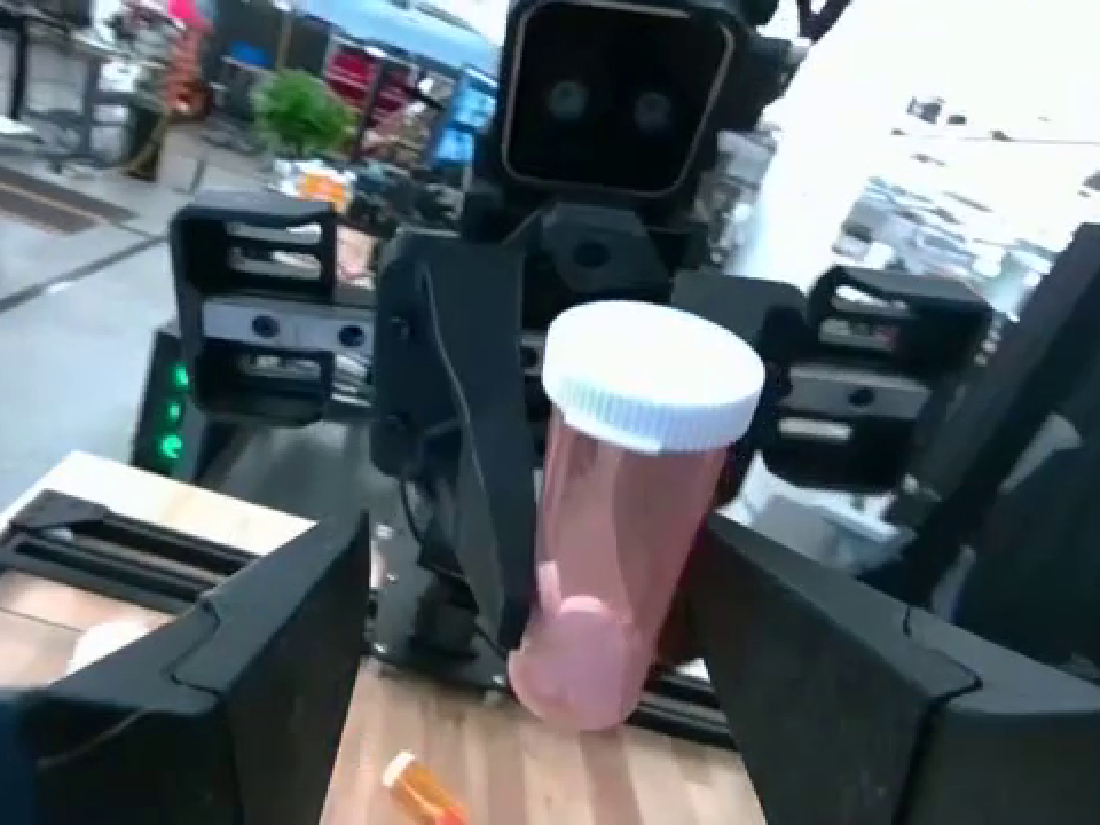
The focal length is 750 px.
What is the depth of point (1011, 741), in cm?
5.2
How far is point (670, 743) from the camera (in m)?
0.68
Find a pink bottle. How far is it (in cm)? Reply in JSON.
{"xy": [649, 374], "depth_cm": 8.9}
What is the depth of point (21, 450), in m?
2.23
